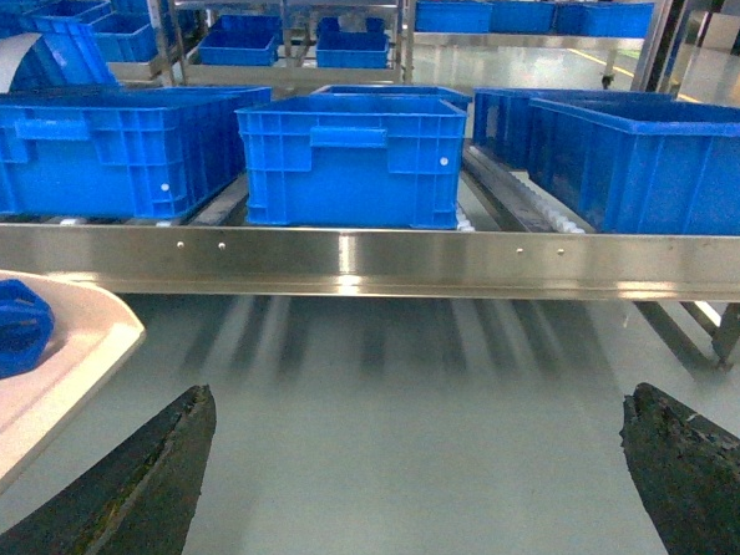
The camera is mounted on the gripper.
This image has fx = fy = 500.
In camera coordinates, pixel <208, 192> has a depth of 88 cm.
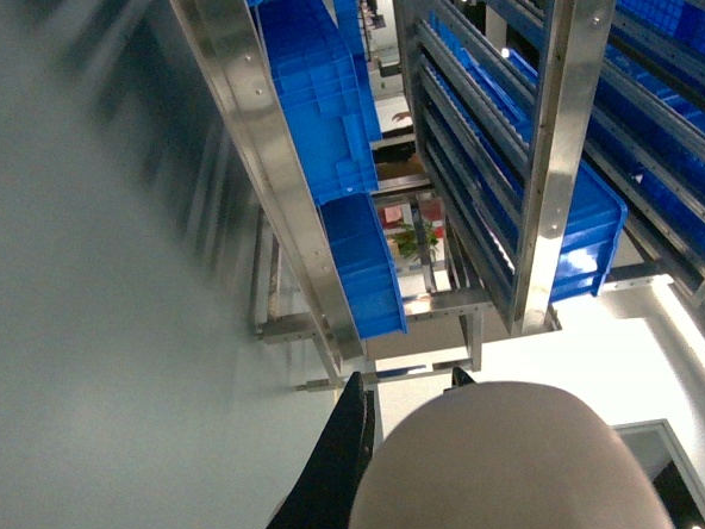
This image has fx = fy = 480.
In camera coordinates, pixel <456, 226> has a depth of 170 cm.
